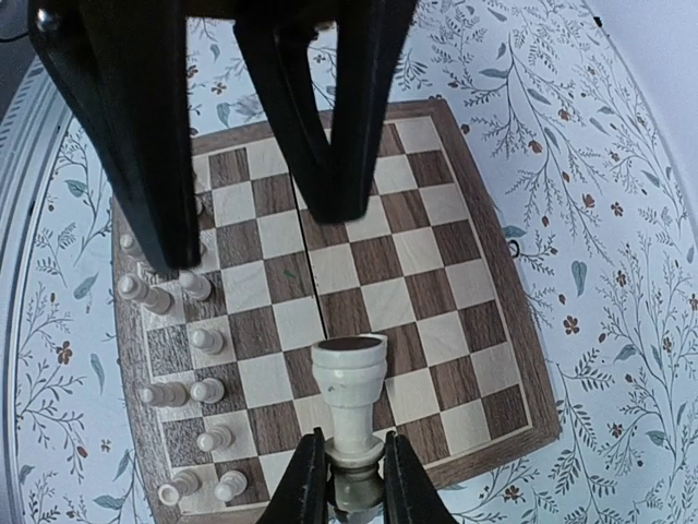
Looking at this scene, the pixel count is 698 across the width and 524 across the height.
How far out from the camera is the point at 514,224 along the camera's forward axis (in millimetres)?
290

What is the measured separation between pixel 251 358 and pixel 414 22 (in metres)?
0.389

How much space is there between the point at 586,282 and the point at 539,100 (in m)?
0.200

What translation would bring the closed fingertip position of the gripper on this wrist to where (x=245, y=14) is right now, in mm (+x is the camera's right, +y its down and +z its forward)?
(-34, -129, 3)

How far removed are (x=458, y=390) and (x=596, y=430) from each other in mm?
147

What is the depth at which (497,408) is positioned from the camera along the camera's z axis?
0.220m

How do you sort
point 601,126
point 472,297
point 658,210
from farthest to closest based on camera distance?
point 601,126, point 658,210, point 472,297

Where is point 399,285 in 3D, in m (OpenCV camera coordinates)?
(0.032, 0.017, 0.241)

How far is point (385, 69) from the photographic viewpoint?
74mm

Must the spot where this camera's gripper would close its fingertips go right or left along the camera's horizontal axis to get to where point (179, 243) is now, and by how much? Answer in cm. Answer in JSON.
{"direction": "left", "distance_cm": 2.9}

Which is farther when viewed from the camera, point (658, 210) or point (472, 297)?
point (658, 210)

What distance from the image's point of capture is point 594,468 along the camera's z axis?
0.752 feet

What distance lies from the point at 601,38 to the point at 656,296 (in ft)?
1.320

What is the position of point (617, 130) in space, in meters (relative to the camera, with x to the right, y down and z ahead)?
(0.316, -0.152, 0.344)

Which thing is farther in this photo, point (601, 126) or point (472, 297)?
point (601, 126)

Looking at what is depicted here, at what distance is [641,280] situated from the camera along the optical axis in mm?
285

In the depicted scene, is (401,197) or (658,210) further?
(658,210)

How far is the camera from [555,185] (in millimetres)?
307

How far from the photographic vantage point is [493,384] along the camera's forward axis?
22.5cm

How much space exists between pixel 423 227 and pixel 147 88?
22.8 cm

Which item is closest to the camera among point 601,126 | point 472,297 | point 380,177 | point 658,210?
point 472,297

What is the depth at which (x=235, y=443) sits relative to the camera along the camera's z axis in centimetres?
20.2

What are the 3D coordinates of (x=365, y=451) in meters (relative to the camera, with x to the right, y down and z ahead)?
(0.004, 0.047, 0.083)

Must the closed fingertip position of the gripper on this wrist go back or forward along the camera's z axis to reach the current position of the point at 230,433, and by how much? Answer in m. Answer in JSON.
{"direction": "forward", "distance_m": 0.110}

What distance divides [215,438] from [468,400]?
0.157 metres

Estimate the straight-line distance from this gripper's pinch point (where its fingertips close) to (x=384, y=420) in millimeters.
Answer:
130

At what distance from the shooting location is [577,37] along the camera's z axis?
1.305 feet
